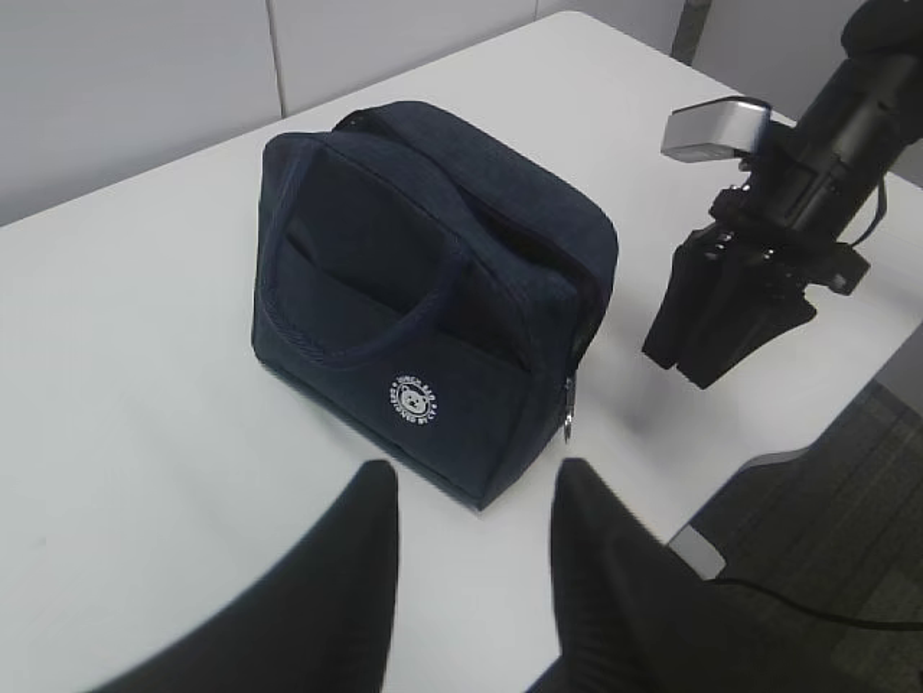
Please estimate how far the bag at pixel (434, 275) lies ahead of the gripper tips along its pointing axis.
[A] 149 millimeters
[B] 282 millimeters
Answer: B
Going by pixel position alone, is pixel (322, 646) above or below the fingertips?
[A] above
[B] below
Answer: B
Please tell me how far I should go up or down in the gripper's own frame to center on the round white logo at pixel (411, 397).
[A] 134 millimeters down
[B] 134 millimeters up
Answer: A
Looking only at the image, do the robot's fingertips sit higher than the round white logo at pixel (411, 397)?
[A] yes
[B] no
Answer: B
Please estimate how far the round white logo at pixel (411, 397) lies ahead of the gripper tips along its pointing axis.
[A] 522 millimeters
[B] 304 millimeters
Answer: B
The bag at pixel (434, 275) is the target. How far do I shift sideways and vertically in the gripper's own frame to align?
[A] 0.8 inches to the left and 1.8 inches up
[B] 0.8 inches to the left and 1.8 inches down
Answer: B
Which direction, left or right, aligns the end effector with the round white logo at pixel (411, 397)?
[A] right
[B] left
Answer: B
